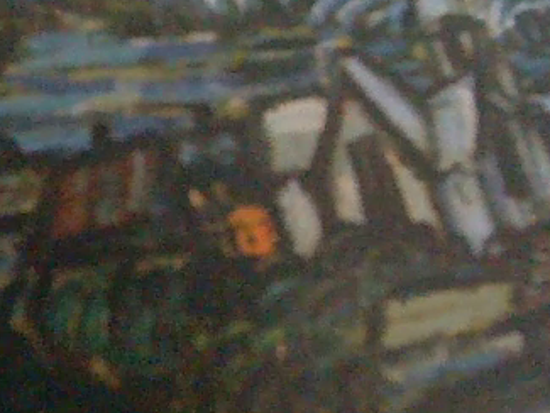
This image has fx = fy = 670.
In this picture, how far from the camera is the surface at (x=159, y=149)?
Approximately 5.9 cm.
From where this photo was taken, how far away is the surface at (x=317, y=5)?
Around 6.6 cm.
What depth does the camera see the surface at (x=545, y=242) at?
Maybe 6.9 cm.
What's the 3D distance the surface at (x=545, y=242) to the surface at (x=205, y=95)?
I'd say 3.6 cm.
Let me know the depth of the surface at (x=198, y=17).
I'd estimate 6.2 cm.
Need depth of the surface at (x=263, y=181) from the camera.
The surface at (x=263, y=181) sits about 6.2 cm away.
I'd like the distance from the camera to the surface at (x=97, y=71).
The camera is 5.8 cm from the surface at (x=97, y=71).
